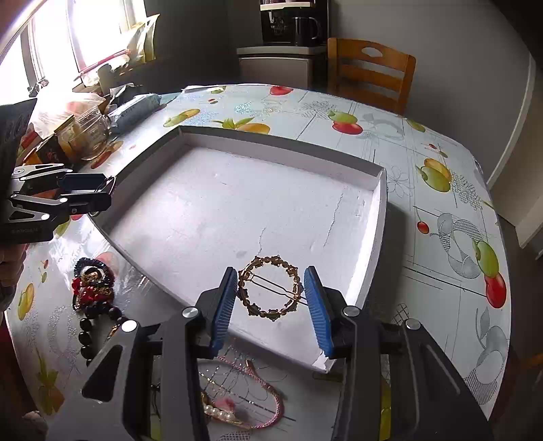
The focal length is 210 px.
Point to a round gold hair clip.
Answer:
(267, 259)

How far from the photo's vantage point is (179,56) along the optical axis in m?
0.807

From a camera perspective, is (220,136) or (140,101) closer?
(220,136)

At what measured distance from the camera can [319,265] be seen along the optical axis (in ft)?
0.554

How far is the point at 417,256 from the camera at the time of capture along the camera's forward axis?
0.165 metres

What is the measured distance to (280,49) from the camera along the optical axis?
730mm

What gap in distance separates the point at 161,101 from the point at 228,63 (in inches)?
40.18

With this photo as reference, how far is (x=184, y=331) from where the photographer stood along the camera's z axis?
63mm

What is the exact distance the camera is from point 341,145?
0.907ft

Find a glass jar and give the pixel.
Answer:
[91, 132]

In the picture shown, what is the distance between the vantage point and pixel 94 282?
0.527 ft

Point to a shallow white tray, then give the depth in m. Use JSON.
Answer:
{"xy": [271, 149], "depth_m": 0.240}

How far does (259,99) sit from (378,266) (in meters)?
0.410

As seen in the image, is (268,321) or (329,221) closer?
(268,321)

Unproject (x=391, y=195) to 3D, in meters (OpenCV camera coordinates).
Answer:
(0.144, -0.032, 0.215)

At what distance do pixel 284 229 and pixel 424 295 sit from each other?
149mm

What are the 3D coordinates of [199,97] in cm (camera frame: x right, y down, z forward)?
(-18.7, -33.7, 46.7)

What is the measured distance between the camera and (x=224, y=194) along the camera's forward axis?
0.227m

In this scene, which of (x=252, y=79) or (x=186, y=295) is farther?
(x=252, y=79)

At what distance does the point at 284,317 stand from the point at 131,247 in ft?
0.580
